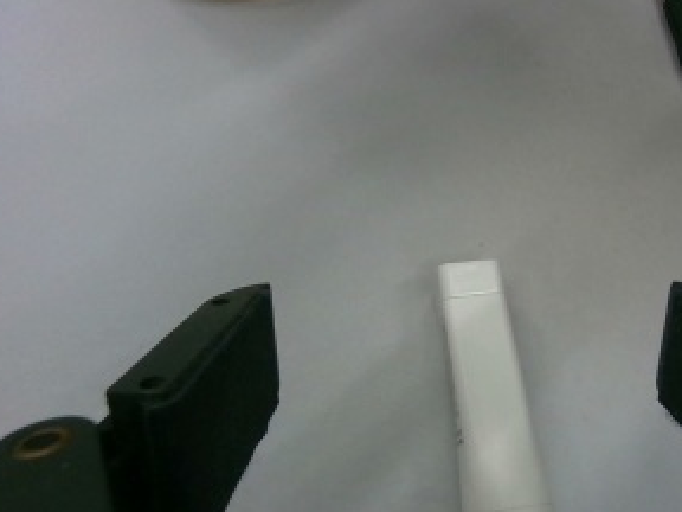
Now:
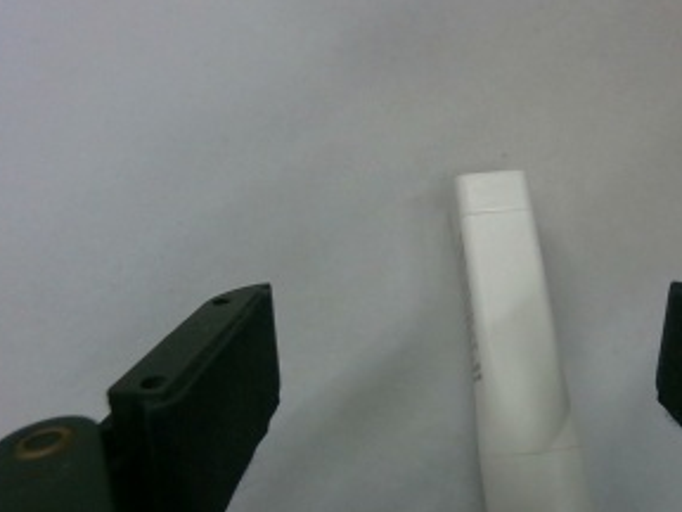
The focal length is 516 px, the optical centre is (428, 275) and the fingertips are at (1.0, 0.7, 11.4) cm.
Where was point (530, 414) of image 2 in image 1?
[506, 473]
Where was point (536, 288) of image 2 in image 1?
[508, 360]
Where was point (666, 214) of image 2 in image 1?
[624, 293]
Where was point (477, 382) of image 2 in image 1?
[459, 447]
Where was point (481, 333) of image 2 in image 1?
[462, 400]
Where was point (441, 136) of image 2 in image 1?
[425, 230]
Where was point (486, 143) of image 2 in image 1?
[465, 235]
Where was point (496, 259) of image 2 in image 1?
[473, 337]
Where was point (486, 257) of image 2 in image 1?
[465, 335]
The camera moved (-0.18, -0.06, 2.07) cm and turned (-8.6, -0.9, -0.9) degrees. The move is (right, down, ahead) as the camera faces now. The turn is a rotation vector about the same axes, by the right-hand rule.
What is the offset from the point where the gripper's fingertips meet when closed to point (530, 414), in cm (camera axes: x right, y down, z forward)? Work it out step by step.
Match in image 1: (506, 473)
Lens distortion: small
With the camera's turn undone = (506, 473) rotated by (8.6, 0.9, 0.9) degrees = (508, 390)
Disparity in y = 390 - 414 = -24 px
Pixels from centre = 390 - 275 = 115 px
Depth = (focal length · move down - pixels from centre · move ahead) / disparity = (516 · (-0.06) - 115 · 2.07) / (-24) = (-30.96 - 238.05) / (-24) = -269.01 / (-24) = 11.2 cm
Right of the camera = (x - centre x) · depth / focal length = (530 - 428) · 11.2 / 516 = 2.2 cm
Down from the camera = (y - centre y) · depth / focal length = (414 - 275) · 11.2 / 516 = 3.0 cm
Offset = (right, down, depth) - fingertips = (2.2, 3.0, 11.2) - (1.0, 0.7, 11.4) = (1.2, 2.3, -0.2) cm
Is that point where the fingertips would close? no
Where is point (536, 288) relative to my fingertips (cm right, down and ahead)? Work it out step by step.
Match in image 1: (508, 360)
Lens distortion: small
With the camera's turn undone = (508, 360) rotated by (8.6, 0.9, 0.9) degrees = (514, 283)
Disparity in x = 514 - 536 = -22 px
Pixels from centre = 514 - 428 = 86 px
Depth = (focal length · move right - pixels from centre · move ahead) / disparity = (516 · (-0.18) - 86 · 2.07) / (-22) = (-92.88 - 178.02) / (-22) = -270.9 / (-22) = 12.3 cm
Right of the camera = (x - centre x) · depth / focal length = (536 - 428) · 12.3 / 516 = 2.6 cm
Down from the camera = (y - centre y) · depth / focal length = (288 - 275) · 12.3 / 516 = 0.3 cm
Offset = (right, down, depth) - fingertips = (2.6, 0.3, 12.3) - (1.0, 0.7, 11.4) = (1.6, -0.4, 0.9) cm
Is that point where the fingertips would close? maybe
